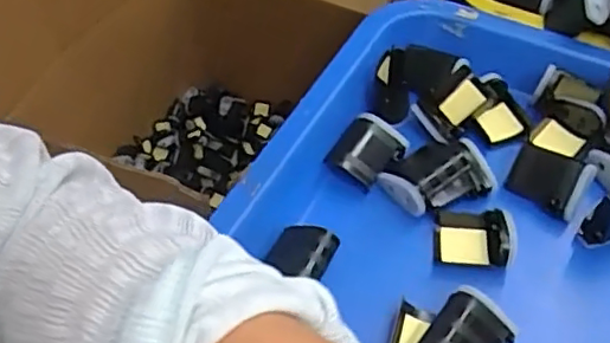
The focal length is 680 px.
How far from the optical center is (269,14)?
112.2 cm

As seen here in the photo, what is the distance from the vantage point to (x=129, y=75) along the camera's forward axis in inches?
49.81

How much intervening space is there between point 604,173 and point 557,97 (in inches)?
2.40

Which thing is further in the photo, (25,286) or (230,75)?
(230,75)

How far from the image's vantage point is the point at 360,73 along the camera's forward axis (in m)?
0.41

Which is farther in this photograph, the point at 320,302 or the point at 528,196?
the point at 528,196

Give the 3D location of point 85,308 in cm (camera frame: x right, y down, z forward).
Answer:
(-7.8, 4.9, 25.3)

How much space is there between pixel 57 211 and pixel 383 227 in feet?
0.57

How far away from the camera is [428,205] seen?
37.1 centimetres

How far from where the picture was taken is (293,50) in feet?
3.80

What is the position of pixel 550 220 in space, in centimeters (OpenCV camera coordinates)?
(13.6, 2.7, 36.9)

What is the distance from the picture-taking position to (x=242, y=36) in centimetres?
118.5

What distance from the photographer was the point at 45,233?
0.28 meters

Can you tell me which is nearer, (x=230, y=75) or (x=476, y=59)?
(x=476, y=59)

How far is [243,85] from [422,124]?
0.88 meters

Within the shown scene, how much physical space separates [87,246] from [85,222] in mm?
13

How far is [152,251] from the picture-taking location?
0.26 meters

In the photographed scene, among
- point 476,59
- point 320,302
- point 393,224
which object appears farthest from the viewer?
point 476,59

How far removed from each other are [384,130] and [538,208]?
98 millimetres

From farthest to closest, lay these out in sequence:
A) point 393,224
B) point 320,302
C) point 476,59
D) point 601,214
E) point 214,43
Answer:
point 214,43 → point 476,59 → point 393,224 → point 601,214 → point 320,302

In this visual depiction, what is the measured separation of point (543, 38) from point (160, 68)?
96.8 centimetres

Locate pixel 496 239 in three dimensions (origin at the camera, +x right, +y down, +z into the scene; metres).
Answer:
(0.101, 0.036, 0.353)

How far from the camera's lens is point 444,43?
43.6 cm
